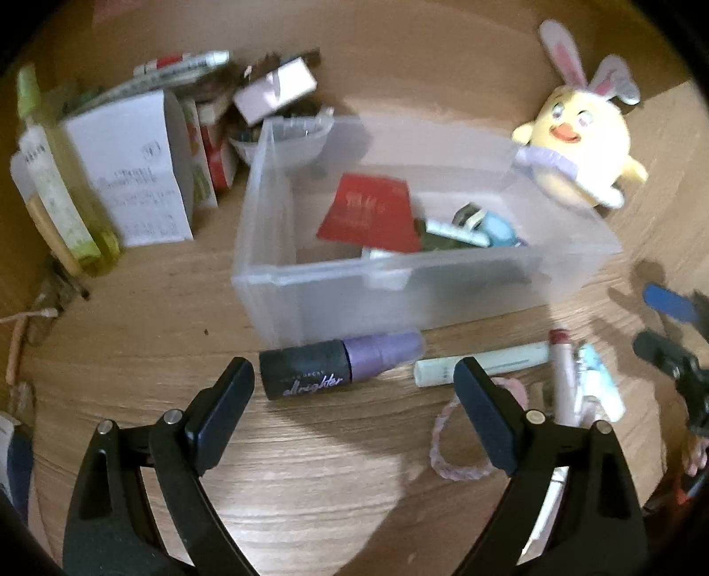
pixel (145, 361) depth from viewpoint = 13.9 centimetres
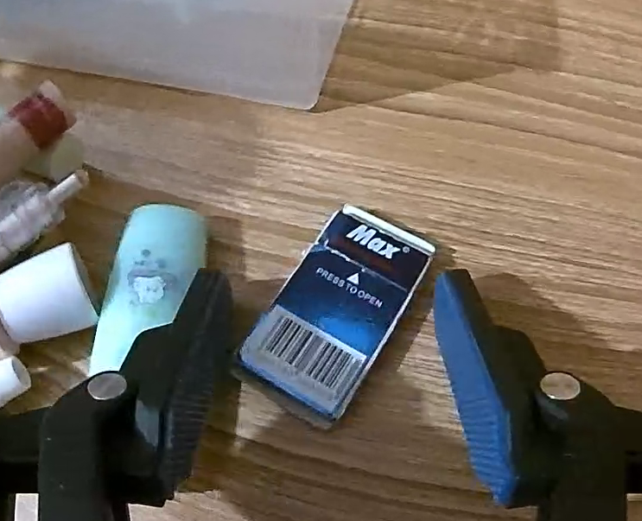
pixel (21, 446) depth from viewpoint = 7.1 centimetres
